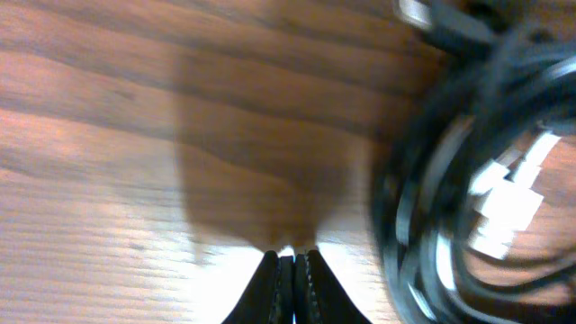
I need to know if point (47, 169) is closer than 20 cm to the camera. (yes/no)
yes
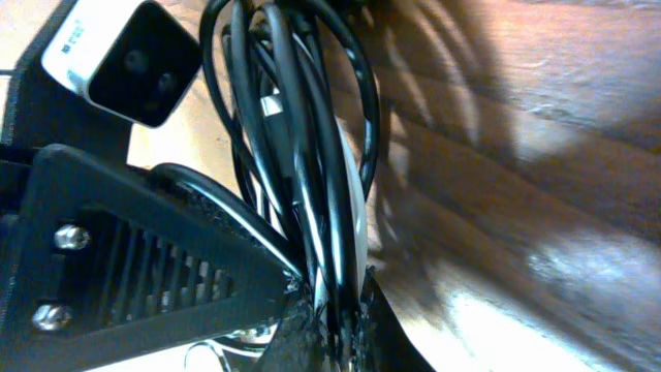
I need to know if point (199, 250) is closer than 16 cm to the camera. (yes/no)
yes
